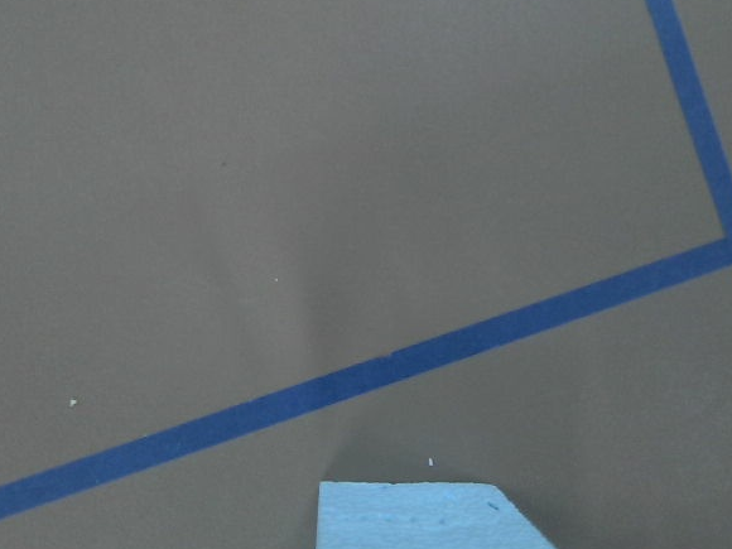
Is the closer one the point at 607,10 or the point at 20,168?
the point at 20,168

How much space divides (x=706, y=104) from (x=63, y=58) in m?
0.221

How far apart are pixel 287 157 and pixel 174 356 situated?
0.075m

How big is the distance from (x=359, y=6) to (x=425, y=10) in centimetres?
2.3

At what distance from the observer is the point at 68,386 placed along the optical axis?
7.30 inches

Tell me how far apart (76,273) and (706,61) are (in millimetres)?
229

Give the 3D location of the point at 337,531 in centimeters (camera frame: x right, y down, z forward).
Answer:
(-0.7, 6.6, 15.1)

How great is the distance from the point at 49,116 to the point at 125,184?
33 millimetres

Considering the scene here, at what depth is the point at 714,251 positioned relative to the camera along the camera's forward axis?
20.8 cm

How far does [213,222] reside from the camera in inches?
7.52

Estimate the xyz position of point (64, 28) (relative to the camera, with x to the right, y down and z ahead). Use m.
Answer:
(-0.098, -0.080, 0.188)

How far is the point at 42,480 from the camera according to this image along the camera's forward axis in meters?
0.184

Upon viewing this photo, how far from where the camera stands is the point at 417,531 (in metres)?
0.153

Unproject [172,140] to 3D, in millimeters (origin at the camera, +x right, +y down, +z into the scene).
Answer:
(-63, -44, 190)

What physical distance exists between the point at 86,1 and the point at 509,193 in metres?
0.154

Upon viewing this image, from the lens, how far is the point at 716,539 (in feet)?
0.671

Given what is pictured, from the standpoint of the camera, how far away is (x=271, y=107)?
0.635 ft

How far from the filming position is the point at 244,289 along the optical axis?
0.628 feet

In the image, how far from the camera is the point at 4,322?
18.4 cm

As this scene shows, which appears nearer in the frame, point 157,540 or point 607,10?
point 157,540
